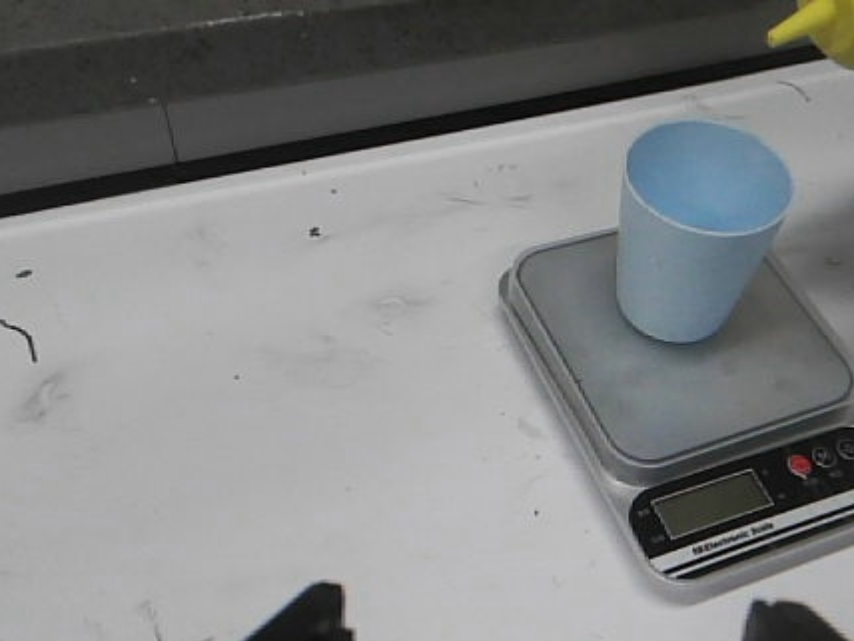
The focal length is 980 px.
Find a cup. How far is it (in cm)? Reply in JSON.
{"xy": [709, 190], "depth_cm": 45.8}
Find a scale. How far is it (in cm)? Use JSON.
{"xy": [735, 450], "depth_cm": 45.9}
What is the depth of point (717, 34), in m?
0.655
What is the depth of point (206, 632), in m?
0.406
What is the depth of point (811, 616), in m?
0.112
